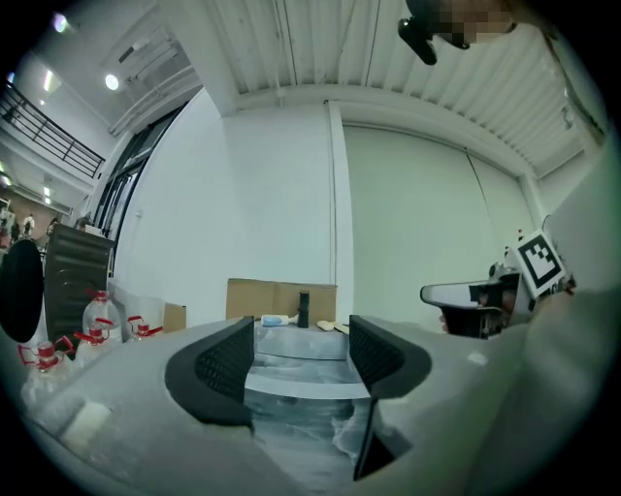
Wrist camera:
Tell me how far it is between the spot at pixel (x=238, y=252) and the spot at pixel (x=380, y=192). Answer in cm. A rough figure will do. Say it as you would aloud.
One hundred fifteen centimetres.

What's the camera depth reading for the spot at pixel (x=260, y=153)? Answer in cm. A rough figure will do. Say it as you would aloud.
One hundred one centimetres.

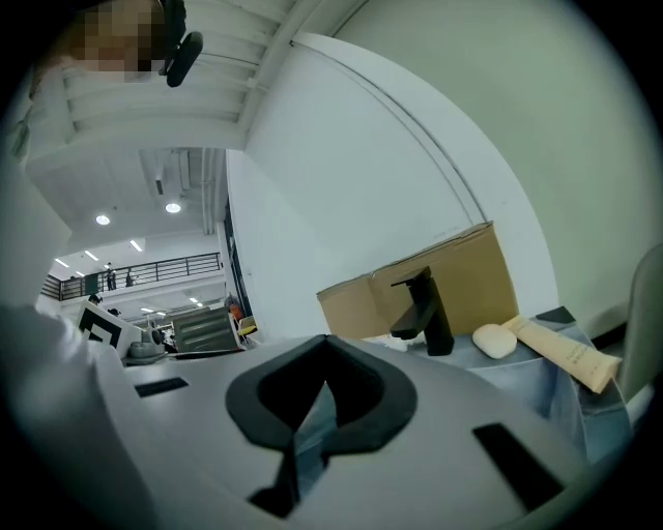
Tell me how far it is between the spot at pixel (x=458, y=251) and the spot at pixel (x=459, y=207). Answer in cm. A rough figure will do. Say it as you would aloud.
Ten centimetres.

What's the camera depth reading for the spot at pixel (x=283, y=244)? Answer in cm. A rough figure will do. Say it as you would aloud.
Ninety-one centimetres.

